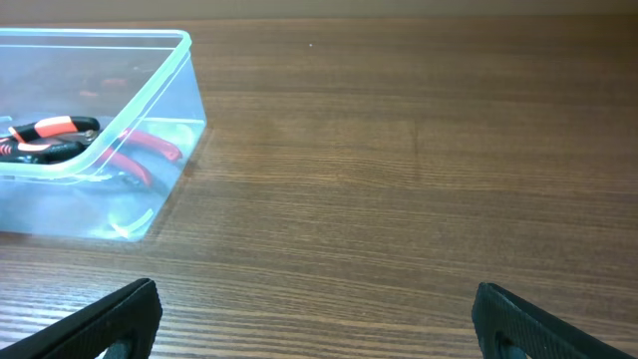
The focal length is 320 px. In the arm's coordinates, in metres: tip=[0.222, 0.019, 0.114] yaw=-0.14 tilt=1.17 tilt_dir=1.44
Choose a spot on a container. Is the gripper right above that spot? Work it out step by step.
Container: pixel (110, 75)
Spot straight below the gripper: below the picture
Gap right in the picture ≈ -0.228 m
Gap up in the picture ≈ 0.279 m
Picture right, in the arm's axes = (cos(yaw), sin(yaw)) = (cos(-0.14), sin(-0.14)) = (0.990, -0.140)
Picture up, in the arm's axes = (-sin(yaw), cos(yaw)) = (0.140, 0.990)
Move = gap right * picture right + gap up * picture up = -0.228 * (0.990, -0.140) + 0.279 * (0.140, 0.990) = (-0.187, 0.308) m
Goal = tip + move = (0.222, 0.019) + (-0.187, 0.308) = (0.035, 0.327) m
Distance to move = sqrt((-0.187)^2 + 0.308^2) = 0.360 m
Lined up (within 0.02 m)? 0.360 >= 0.02, so no
